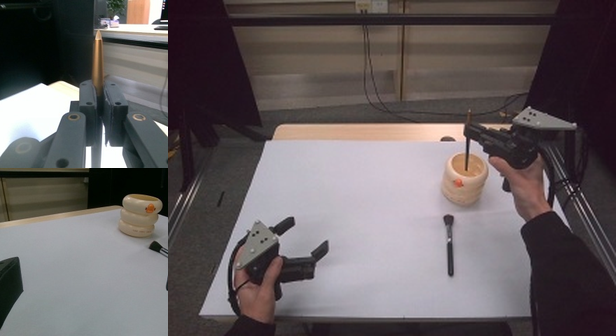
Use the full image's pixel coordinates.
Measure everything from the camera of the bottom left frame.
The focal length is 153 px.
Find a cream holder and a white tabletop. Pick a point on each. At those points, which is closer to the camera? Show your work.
Cream holder: pixel (140, 216), depth ≈ 38.6 cm
White tabletop: pixel (70, 259), depth ≈ 30.9 cm
Compare the depths: 30.9 < 38.6
Closer: white tabletop
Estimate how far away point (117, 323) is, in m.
0.195
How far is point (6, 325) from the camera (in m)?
0.182
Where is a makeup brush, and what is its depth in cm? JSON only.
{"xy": [161, 250], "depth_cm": 35.0}
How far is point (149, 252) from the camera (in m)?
0.355
